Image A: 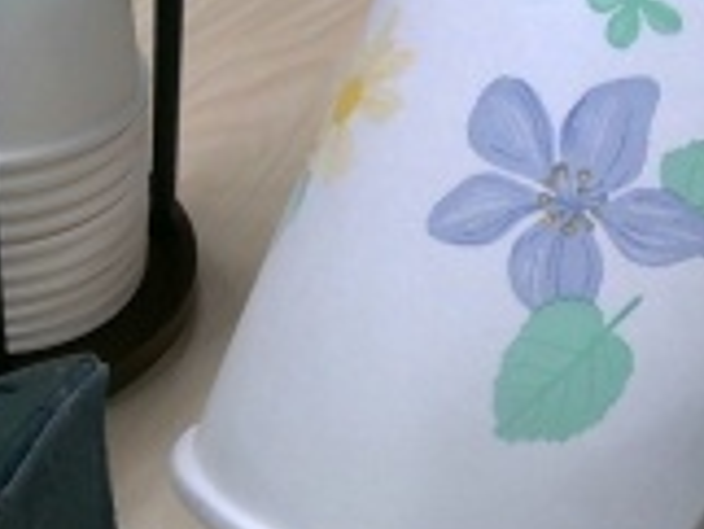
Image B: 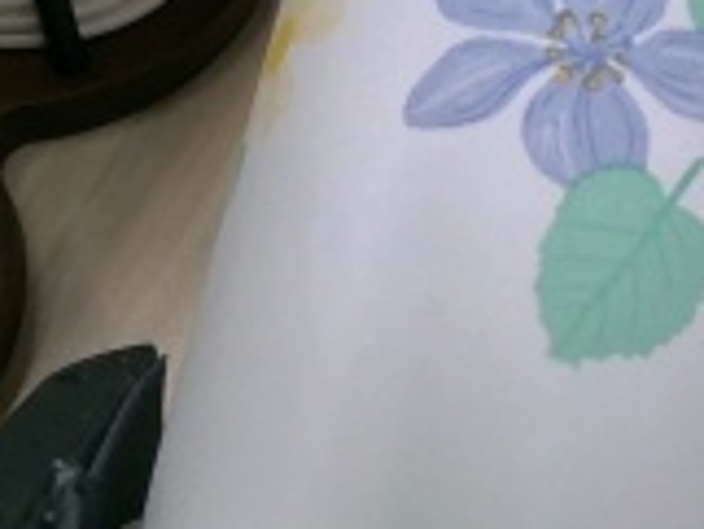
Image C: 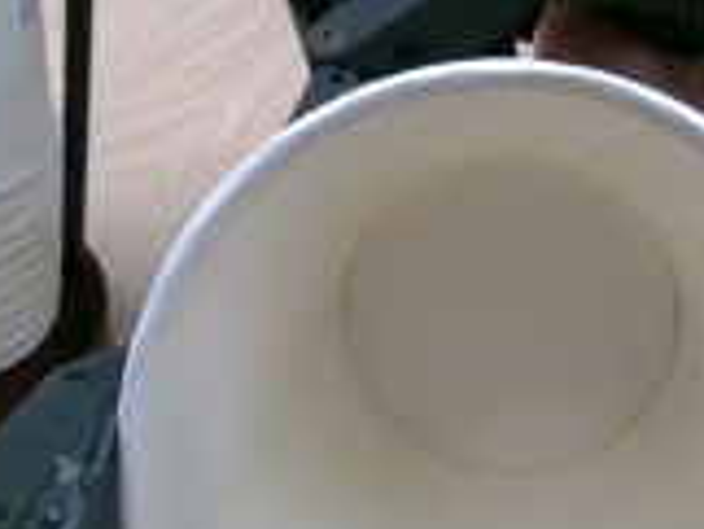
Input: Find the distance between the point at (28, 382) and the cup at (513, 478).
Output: About 13.6 cm
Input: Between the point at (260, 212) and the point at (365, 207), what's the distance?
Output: About 3.0 cm
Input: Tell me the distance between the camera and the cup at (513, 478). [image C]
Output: About 13.2 cm
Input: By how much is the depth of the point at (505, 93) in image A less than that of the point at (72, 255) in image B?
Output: 9.1 cm
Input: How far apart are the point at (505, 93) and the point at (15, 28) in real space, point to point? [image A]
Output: About 11.1 cm
